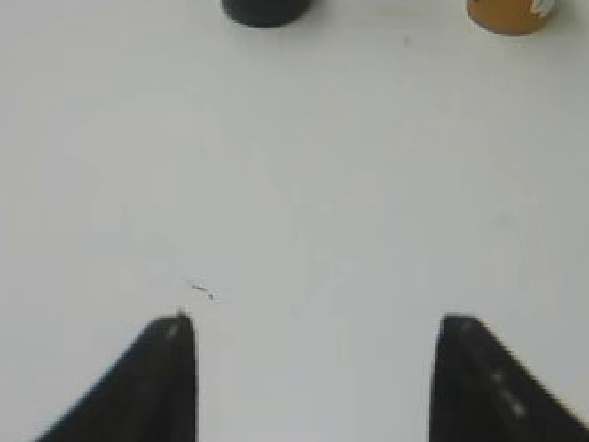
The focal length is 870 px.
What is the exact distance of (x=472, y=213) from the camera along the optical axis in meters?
0.430

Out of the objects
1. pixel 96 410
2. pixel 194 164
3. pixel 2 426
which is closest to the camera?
pixel 96 410

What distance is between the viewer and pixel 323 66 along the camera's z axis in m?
0.498

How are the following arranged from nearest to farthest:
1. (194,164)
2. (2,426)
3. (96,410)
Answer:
1. (96,410)
2. (2,426)
3. (194,164)

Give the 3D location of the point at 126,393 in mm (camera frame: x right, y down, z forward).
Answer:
(-18, 18, 96)

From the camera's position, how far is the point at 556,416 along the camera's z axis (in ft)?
0.304

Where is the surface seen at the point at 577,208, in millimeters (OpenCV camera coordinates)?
(139, -6, 429)

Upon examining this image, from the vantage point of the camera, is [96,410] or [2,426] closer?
[96,410]

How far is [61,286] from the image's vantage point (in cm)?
41.2

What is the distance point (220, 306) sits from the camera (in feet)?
1.324

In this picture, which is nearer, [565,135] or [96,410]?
[96,410]

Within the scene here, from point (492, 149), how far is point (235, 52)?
16.1cm

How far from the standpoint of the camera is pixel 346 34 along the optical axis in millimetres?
514

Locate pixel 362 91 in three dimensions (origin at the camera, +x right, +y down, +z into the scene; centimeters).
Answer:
(3.9, -7.3, 48.5)

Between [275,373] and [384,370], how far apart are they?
4.7cm

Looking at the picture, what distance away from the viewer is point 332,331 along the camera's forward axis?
0.395 metres

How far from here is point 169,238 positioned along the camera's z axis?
42.7 cm

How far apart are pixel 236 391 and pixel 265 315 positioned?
38mm

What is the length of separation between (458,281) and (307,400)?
0.091 m

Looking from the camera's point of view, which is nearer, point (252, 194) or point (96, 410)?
point (96, 410)

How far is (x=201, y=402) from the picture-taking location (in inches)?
14.79

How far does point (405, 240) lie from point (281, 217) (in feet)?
0.204
